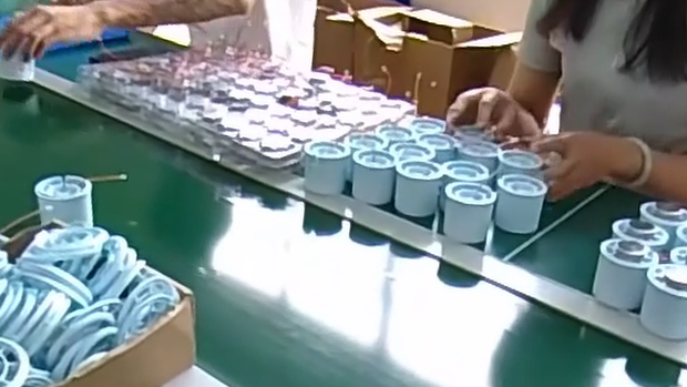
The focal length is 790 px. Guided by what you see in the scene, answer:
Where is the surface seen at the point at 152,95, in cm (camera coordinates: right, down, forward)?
(-29.3, -14.9, 122.3)

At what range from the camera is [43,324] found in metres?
0.566

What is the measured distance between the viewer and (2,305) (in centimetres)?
58.1

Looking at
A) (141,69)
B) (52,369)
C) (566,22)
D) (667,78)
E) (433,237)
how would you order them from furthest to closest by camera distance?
(141,69), (566,22), (667,78), (433,237), (52,369)

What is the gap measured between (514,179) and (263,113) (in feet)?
1.326

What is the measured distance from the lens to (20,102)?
140.1cm

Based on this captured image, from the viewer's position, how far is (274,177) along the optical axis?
1.036 m

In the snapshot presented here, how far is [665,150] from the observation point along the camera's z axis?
3.879ft

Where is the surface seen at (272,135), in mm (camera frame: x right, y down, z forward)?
(-97, -79, 1086)

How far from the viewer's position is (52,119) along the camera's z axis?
142.3cm

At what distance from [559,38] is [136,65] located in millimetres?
691

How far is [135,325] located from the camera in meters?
0.602

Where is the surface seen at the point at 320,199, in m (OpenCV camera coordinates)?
(-0.029, 0.007, 1.029)

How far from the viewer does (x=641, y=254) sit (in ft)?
2.589

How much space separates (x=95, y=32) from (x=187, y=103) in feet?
1.042

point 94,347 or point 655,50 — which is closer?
point 94,347

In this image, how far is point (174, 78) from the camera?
1298 mm

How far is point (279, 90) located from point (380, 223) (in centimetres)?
34.8

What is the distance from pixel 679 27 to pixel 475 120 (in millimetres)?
294

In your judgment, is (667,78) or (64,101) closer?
(667,78)

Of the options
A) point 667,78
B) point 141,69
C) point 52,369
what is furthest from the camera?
point 141,69

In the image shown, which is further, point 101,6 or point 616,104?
point 101,6

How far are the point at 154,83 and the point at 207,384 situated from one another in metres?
0.723
